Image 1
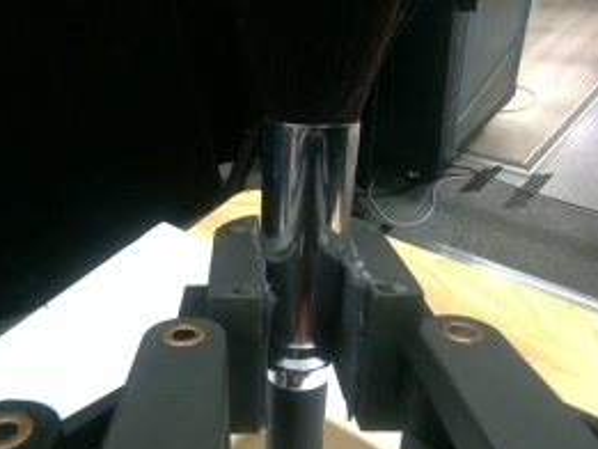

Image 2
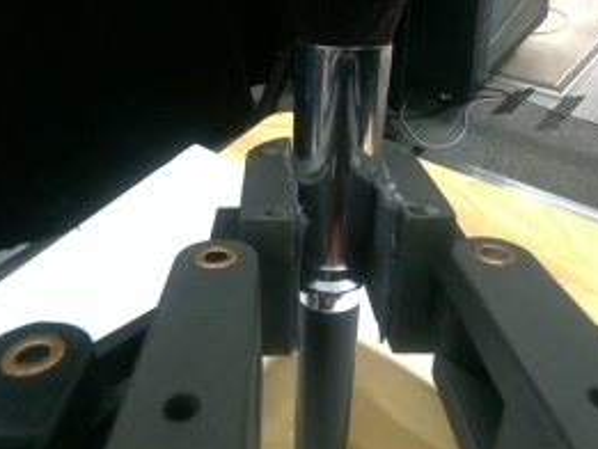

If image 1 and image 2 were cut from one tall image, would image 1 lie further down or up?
up
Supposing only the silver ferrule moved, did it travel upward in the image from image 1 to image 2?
yes
